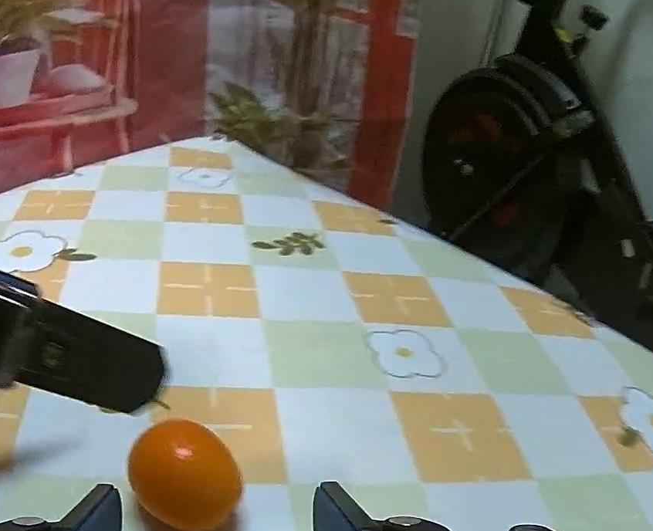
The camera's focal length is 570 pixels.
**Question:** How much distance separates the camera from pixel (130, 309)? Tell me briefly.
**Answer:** Roughly 286 millimetres.

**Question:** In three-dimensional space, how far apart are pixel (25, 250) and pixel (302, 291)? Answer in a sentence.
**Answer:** I get 174 millimetres.

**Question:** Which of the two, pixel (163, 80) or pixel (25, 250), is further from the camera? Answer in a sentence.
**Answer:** Pixel (163, 80) is the farther one.

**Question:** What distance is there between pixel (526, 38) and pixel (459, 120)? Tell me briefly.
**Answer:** About 261 millimetres apart.

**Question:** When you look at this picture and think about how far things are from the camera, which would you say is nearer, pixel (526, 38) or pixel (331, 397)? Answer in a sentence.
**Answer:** Pixel (331, 397) is in front.

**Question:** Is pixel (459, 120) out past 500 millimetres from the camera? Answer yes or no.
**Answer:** yes

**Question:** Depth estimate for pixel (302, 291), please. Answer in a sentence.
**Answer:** The camera is 328 millimetres from pixel (302, 291).

